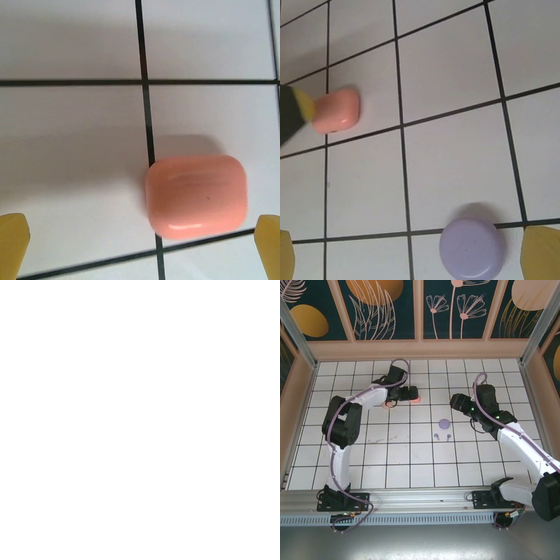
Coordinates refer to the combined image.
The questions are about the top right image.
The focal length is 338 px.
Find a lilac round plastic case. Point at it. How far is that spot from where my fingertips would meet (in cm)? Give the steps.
Where the fingertips would meet: at (406, 246), depth ~ 9.3 cm
Lilac round plastic case: at (471, 251), depth ~ 24.8 cm
Ahead = object depth - fingertip depth = 24.8 - 9.3 = 15.5 cm
Right of the fingertips ~ 5.1 cm
Down from the fingertips ~ 6.1 cm
Straight-line distance = sqrt(ahead**2 + right**2 + down**2) = sqrt(15.5**2 + 5.1**2 + 6.1**2) = 17.4 cm
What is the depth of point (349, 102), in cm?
35.2
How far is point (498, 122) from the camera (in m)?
0.278
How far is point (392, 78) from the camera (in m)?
0.352
